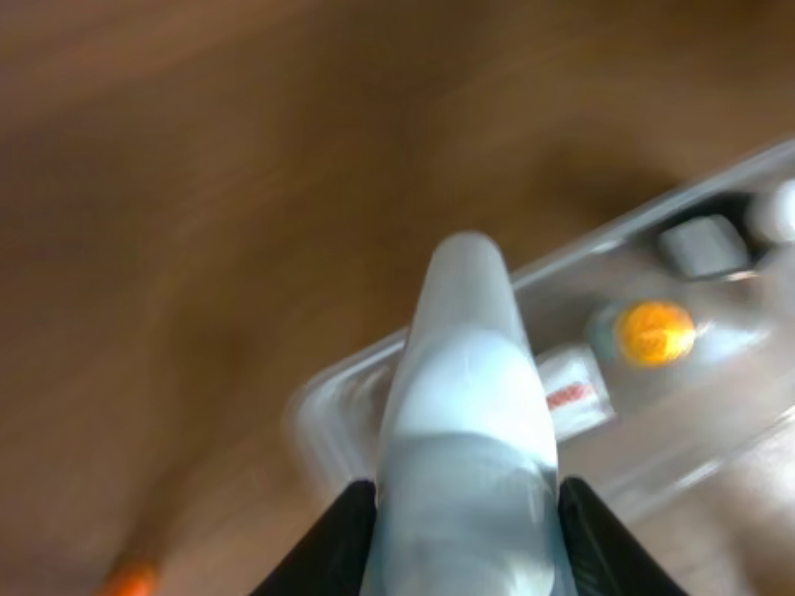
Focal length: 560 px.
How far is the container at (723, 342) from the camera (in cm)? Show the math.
Physical span ≈ 18.4 cm
Edge pixels: (650, 203), (770, 431)
Span in pixels = √((770 - 650)² + (431 - 203)²) = 258 px
Depth = focal length · physical span / span in pixels = 560 · 18.4 / 258 = 39.9 cm
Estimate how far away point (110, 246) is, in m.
0.341
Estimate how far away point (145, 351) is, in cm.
34.1
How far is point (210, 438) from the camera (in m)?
0.343
